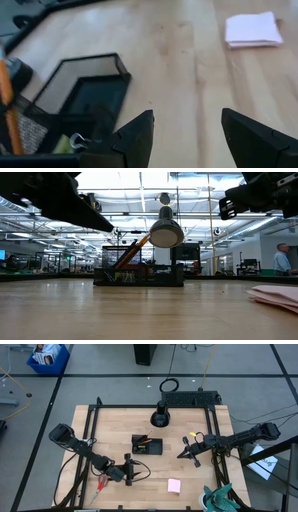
Along the tool's pointing axis, how far past the tip is the organizer at (84, 102)? In inches, please. Reply in plain English.
Answer:
The fingertips would draw level with the organizer at (84, 102) after a forward move of 5.8 in.
How far is the organizer at (84, 102) displaced sideways from the gripper fingers? In inches, please. Reply in plain English.
Answer:
The arm's lateral step to align the jaws with the organizer at (84, 102) is 5.8 in left.
